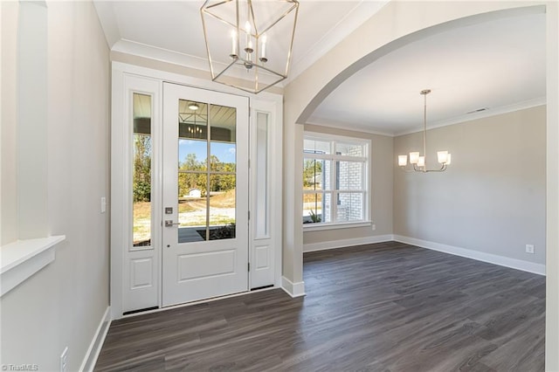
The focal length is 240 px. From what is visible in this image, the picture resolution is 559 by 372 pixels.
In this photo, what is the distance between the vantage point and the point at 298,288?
2951mm

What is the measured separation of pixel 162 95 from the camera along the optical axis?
8.41 ft

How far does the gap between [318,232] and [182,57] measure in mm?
3980

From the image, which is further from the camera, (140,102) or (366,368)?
(140,102)

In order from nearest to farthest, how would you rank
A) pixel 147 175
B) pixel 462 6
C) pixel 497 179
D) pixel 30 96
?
pixel 30 96
pixel 462 6
pixel 147 175
pixel 497 179

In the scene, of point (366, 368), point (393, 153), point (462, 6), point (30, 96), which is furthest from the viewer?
point (393, 153)

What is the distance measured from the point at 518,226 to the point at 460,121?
215 cm

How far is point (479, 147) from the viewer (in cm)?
450

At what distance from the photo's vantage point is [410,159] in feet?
12.9

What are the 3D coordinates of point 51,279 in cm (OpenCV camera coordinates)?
(-110, 45, 114)

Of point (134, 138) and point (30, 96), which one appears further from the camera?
point (134, 138)

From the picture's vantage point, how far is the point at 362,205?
576cm

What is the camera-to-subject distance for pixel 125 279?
242 cm

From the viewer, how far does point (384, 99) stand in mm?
3822

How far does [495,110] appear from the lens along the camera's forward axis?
4234 mm

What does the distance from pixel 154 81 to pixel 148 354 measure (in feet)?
8.44

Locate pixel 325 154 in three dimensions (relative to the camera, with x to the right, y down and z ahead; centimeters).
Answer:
(103, -71, 529)

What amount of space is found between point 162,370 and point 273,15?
294 cm

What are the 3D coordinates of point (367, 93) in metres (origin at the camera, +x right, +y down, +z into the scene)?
(1.32, -1.40, 3.55)

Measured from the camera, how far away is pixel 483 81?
314cm

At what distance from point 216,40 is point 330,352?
3.07 meters

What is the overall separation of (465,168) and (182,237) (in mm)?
5267

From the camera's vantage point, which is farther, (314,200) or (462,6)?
(314,200)
